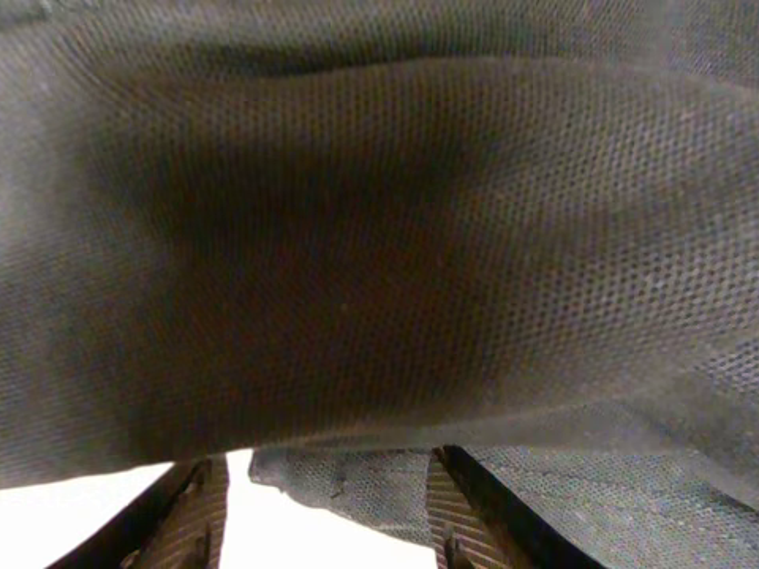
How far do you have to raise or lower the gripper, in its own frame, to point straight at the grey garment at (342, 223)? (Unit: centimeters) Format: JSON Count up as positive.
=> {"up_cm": 5.0}
